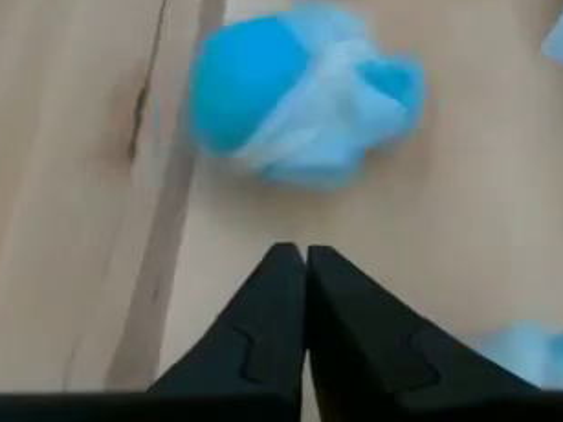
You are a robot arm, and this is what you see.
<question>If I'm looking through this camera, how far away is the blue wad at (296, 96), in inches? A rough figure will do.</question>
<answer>Close to 5 inches.</answer>
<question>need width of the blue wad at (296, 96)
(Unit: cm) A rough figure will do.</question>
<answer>That'd be about 5 centimeters.</answer>
